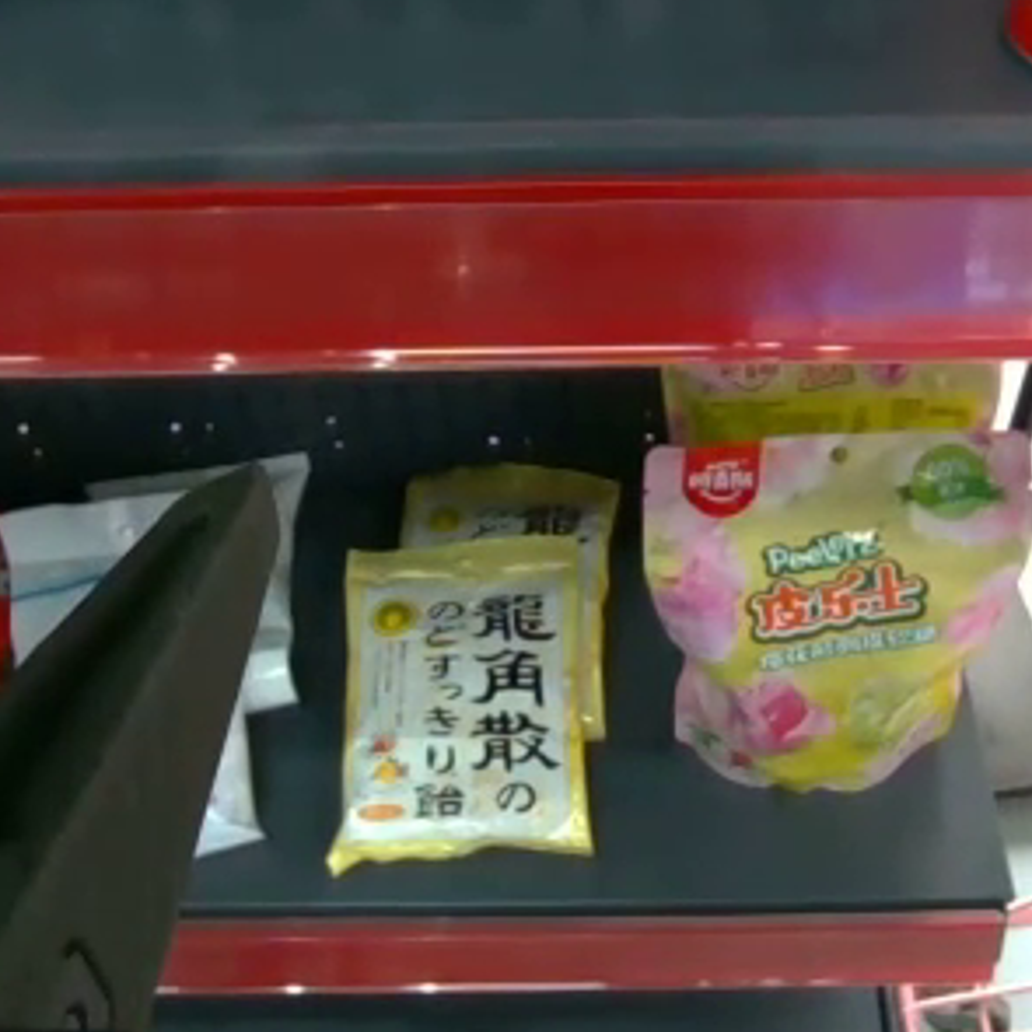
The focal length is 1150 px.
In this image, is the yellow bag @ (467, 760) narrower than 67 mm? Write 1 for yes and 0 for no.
0
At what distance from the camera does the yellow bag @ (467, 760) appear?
roughly 0.615 m
